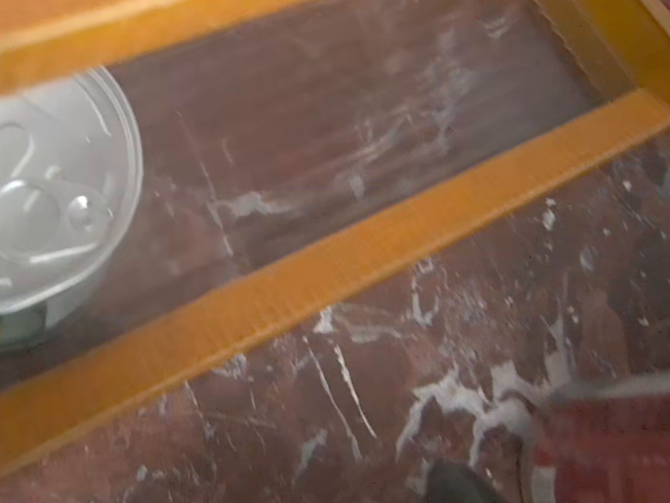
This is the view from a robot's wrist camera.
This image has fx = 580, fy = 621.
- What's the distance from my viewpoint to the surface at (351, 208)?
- Approximately 0.258 metres.
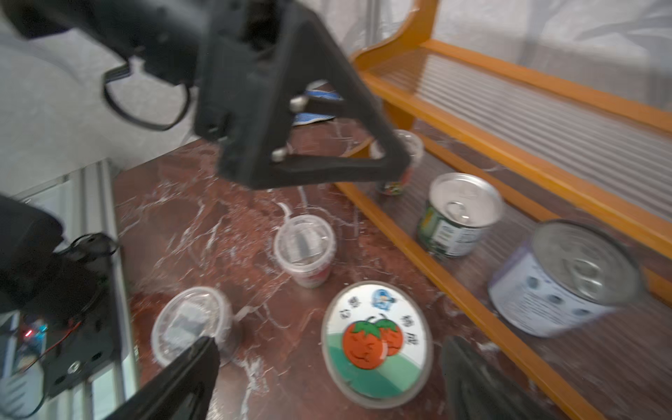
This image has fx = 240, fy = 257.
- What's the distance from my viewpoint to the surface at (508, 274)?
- Approximately 0.233 metres.
